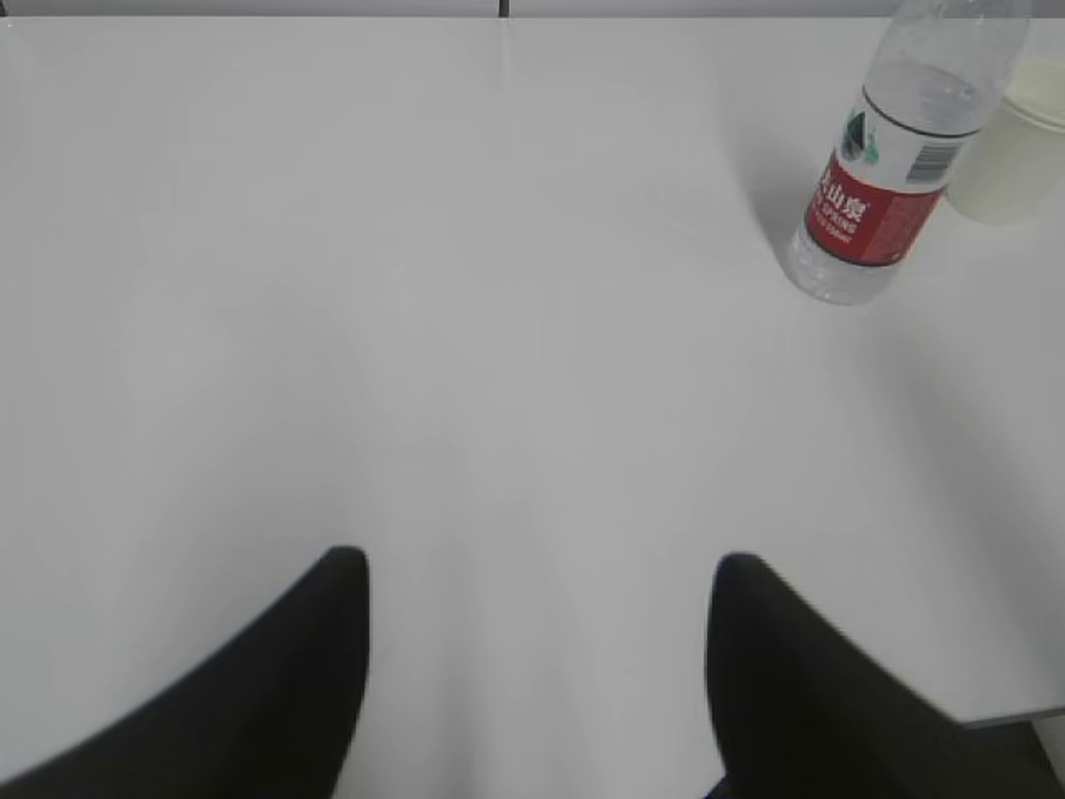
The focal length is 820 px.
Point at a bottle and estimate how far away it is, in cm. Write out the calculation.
Location: (886, 175)
Edges: (848, 115), (956, 164)
Apparent size = √((956 − 848)² + (164 − 115)²) = 119 px
Actual size ≈ 5.7 cm
Depth = focal length × actual size / apparent size = 820 × 5.7 / 119 = 39.3 cm
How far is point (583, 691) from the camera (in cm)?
32.5
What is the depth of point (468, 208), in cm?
51.7
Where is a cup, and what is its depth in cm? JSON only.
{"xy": [1019, 148], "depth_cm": 49.1}
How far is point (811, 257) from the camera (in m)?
0.482
